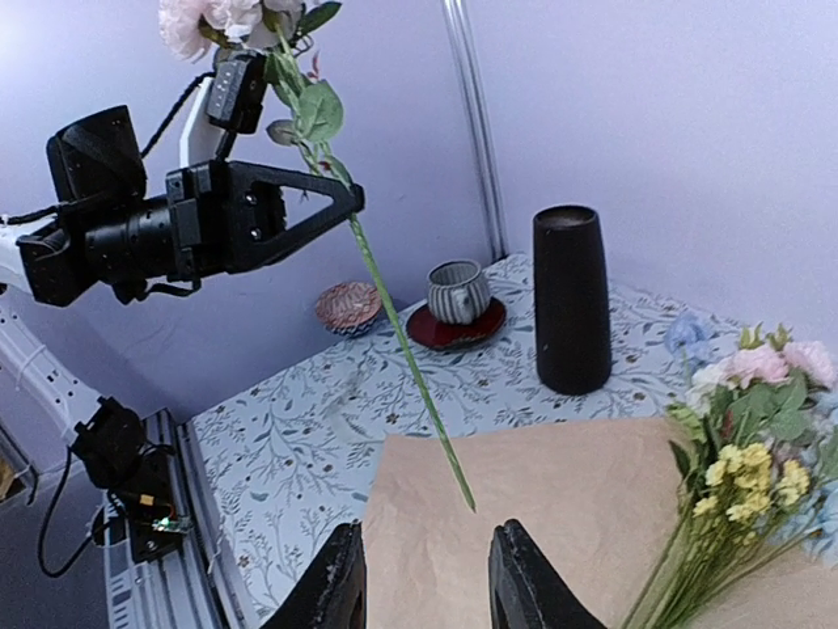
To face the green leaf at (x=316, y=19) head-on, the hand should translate 67mm left and 155mm up.
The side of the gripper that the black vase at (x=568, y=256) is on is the right.
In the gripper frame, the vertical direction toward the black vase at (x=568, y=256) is down.
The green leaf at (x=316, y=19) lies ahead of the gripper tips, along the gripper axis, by 230mm.
